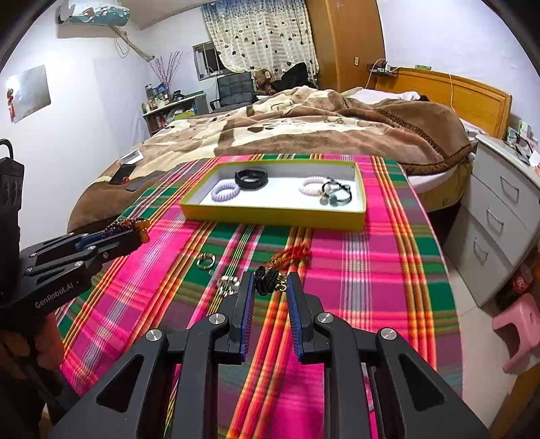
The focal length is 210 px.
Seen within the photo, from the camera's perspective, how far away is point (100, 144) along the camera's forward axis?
133.8 cm

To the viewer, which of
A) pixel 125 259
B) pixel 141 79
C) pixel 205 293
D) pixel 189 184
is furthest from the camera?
pixel 141 79

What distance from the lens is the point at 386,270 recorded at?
206 mm

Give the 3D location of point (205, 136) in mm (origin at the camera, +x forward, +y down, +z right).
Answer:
(915, -436, -306)

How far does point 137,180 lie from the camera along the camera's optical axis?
0.692 m

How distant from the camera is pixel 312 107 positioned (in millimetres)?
1034

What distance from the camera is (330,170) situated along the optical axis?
1.197ft

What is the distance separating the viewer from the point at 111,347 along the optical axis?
0.532ft

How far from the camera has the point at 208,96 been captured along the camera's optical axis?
227.9 centimetres

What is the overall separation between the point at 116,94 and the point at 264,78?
172.7cm

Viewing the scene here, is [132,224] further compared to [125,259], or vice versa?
[125,259]

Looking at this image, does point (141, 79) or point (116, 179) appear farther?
point (141, 79)

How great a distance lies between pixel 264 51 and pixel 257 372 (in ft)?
9.555

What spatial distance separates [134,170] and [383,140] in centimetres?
105.0

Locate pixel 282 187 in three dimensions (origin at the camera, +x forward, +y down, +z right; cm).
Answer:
(36.5, -6.9, 2.6)

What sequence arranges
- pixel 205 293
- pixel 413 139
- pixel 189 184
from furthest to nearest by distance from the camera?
1. pixel 413 139
2. pixel 189 184
3. pixel 205 293

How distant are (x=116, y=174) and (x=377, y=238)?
96.0cm

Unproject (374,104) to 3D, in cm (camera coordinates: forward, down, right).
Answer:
(104.6, -78.5, 68.2)

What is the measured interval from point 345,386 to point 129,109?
267.5 cm

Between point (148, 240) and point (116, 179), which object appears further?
point (116, 179)

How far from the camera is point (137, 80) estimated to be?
1721mm

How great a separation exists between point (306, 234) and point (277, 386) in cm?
18.6

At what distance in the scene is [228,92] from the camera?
7.150 feet
